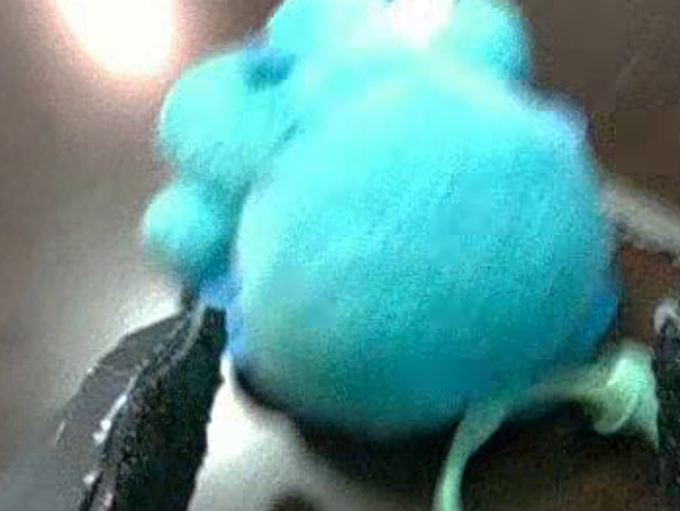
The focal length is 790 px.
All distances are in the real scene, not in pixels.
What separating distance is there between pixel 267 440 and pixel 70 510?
0.239 feet

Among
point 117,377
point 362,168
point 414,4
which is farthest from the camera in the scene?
point 414,4

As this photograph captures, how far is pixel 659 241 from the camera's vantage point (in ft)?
0.53

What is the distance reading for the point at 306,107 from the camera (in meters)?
0.14

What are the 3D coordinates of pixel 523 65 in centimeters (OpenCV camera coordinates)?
(3.7, -3.9, 15.9)

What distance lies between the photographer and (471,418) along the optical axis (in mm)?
134

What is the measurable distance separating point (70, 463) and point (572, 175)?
8.7 cm

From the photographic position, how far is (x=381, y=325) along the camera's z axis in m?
0.12

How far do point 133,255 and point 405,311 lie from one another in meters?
0.07

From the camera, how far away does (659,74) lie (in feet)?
0.61

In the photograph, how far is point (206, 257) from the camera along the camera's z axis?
0.497 feet

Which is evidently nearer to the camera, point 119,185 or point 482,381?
point 482,381

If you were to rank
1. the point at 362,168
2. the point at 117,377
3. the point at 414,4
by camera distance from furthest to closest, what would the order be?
1. the point at 414,4
2. the point at 362,168
3. the point at 117,377

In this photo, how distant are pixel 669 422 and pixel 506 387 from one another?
33mm

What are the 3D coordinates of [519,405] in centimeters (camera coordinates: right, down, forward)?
(3.0, 2.5, 13.6)

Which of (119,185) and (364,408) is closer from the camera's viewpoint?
(364,408)

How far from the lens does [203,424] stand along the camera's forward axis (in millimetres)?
105

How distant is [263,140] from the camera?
138mm

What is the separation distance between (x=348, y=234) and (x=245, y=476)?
4.9 centimetres

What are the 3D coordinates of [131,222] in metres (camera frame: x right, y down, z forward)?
(-0.047, -0.007, 0.176)

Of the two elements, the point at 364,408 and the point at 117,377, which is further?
the point at 364,408

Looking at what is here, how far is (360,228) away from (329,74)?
33 mm

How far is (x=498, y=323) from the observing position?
124mm
